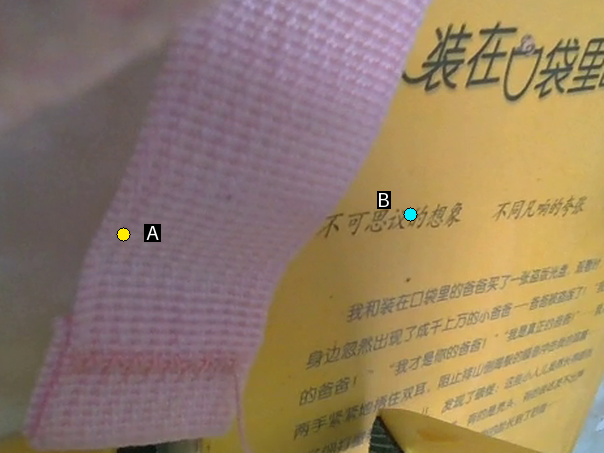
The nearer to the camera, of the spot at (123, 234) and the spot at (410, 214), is the spot at (123, 234).
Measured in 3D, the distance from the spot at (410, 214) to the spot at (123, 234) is 4.4 cm.
